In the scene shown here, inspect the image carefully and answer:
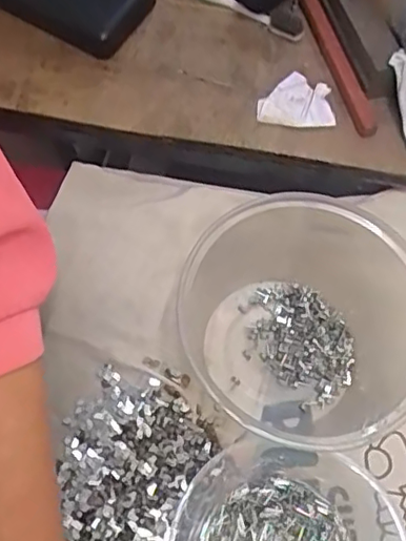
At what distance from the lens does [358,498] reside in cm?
36.4

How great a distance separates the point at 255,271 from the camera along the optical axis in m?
0.416

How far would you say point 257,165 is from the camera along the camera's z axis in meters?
0.440

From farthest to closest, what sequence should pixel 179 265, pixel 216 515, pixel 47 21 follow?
pixel 47 21, pixel 179 265, pixel 216 515

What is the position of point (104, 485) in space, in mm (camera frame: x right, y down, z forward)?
(-56, 123, 344)

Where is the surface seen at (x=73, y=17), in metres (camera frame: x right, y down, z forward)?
(-0.097, -0.188, 0.442)

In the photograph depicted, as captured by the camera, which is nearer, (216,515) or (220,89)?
(216,515)

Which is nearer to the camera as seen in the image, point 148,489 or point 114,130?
point 148,489

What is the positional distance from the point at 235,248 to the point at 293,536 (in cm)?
18.3

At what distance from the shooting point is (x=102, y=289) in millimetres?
399

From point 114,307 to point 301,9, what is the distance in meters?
0.274

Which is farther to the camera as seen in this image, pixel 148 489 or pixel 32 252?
pixel 148 489

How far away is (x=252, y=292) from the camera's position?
0.411m

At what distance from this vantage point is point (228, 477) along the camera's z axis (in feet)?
1.169

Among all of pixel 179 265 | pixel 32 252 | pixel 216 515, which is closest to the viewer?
pixel 32 252

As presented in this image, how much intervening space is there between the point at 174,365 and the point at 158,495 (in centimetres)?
7.7

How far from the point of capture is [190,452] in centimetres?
35.8

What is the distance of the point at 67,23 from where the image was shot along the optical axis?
0.445 metres

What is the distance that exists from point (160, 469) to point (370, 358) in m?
0.149

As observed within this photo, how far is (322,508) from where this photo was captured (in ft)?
1.143

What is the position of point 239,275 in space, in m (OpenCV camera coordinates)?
(0.025, 0.004, 0.415)

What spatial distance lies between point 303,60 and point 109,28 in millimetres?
146

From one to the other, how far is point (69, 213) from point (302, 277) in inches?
6.64
